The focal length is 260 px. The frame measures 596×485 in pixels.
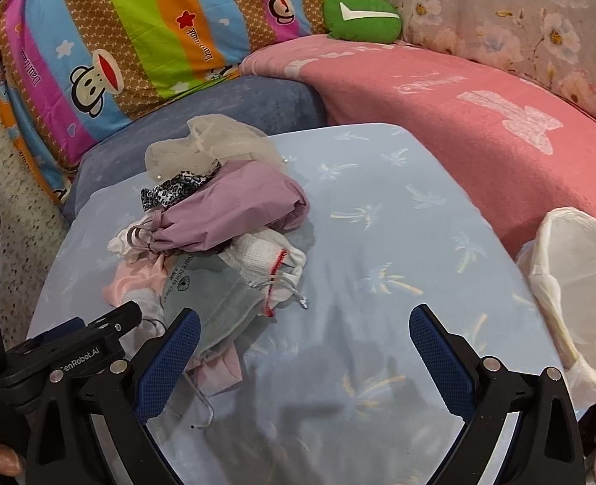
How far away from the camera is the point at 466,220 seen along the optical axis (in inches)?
9.50

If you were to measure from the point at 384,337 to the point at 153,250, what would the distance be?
0.22 meters

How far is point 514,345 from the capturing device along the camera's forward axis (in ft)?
0.48

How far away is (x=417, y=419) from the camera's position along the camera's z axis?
5.33 inches

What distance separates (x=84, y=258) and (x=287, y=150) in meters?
0.36

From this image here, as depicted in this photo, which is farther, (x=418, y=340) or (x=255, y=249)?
(x=255, y=249)

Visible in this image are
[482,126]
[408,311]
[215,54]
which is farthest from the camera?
[215,54]

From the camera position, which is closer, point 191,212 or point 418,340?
point 418,340

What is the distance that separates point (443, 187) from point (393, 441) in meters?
0.28

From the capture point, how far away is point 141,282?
223mm

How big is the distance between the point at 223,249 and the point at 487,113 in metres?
0.46

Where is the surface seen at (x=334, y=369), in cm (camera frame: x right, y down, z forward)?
(2.6, 9.2, 17.2)

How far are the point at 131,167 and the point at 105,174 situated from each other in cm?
7.7

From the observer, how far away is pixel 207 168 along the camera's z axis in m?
0.22

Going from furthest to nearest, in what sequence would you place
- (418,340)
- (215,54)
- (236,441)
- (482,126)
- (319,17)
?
(319,17) → (215,54) → (482,126) → (236,441) → (418,340)

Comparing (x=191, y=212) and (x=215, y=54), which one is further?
(x=215, y=54)

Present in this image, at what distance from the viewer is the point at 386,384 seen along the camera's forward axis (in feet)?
0.52

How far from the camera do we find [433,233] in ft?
0.78

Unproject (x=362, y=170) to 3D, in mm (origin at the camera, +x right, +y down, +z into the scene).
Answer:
(82, -92, 317)

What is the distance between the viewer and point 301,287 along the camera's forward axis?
0.22 meters

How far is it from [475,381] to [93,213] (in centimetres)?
54.9

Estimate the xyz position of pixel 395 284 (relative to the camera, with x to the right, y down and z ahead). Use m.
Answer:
(0.083, 0.036, 0.209)

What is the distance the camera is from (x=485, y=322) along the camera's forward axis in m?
0.17
